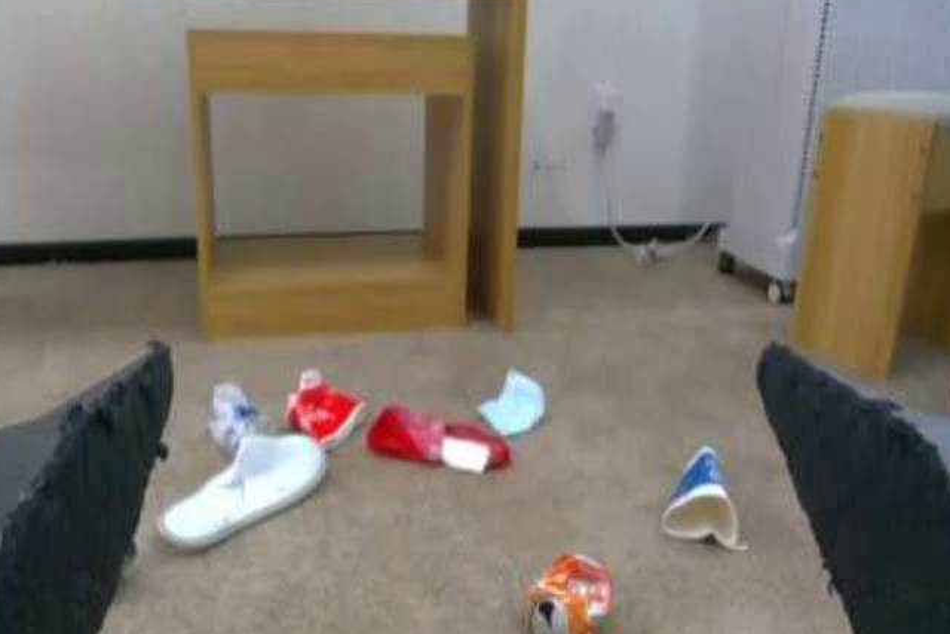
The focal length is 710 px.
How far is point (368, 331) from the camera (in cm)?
156.5
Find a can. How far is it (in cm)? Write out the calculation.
Location: (570, 602)
Edge pixels: (530, 589), (602, 625)
Size in pixels = √((602 - 530)² + (625 - 589)²) = 80 px
Physical size ≈ 8.2 cm
Depth = focal length · physical size / size in pixels = 710 · 8.2 / 80 = 72.8 cm
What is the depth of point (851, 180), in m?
1.440
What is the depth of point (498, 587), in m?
0.861
